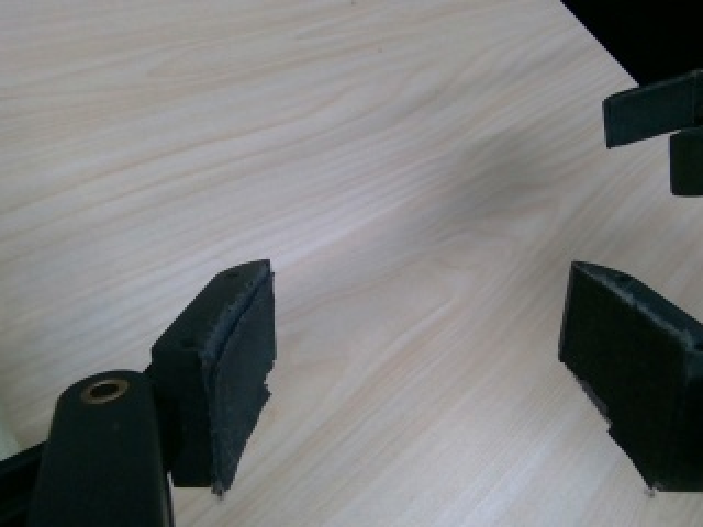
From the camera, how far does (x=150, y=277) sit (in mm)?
214

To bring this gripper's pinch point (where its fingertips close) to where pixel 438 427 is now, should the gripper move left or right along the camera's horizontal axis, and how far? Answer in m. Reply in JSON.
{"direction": "right", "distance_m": 0.026}

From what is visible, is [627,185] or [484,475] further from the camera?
[627,185]

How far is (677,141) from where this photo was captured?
0.158m

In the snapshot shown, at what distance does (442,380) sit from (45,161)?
212mm

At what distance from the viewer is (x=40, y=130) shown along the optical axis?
0.228 meters

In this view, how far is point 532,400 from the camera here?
0.813 feet

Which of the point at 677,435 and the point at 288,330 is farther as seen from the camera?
the point at 288,330

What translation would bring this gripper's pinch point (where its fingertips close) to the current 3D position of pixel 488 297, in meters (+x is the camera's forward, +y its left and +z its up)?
(0.156, -0.063, -0.012)

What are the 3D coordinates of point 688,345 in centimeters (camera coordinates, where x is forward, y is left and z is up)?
(6.5, -4.8, -1.2)

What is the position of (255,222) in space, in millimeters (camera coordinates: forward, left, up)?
(242, 47, 20)

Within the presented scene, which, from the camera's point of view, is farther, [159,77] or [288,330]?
[159,77]

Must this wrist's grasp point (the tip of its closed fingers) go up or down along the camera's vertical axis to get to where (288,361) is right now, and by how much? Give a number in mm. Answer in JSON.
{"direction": "down", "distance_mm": 36}

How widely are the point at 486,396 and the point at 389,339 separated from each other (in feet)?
0.192

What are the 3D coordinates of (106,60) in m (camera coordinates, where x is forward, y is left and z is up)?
(0.256, 0.128, 0.107)

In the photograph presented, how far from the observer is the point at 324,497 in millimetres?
196

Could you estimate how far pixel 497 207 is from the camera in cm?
30.2

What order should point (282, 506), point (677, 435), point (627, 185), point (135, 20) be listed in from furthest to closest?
point (627, 185)
point (135, 20)
point (282, 506)
point (677, 435)

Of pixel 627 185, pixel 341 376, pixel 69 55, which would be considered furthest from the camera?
pixel 627 185

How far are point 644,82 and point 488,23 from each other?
204mm

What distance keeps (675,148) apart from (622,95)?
6.4cm

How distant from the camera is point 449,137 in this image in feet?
1.037

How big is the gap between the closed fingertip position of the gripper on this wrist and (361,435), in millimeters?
121

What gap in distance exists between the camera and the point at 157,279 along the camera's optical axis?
0.214 m

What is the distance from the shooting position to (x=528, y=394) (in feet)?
0.816

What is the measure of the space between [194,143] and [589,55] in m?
0.375

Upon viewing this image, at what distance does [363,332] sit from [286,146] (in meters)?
0.114
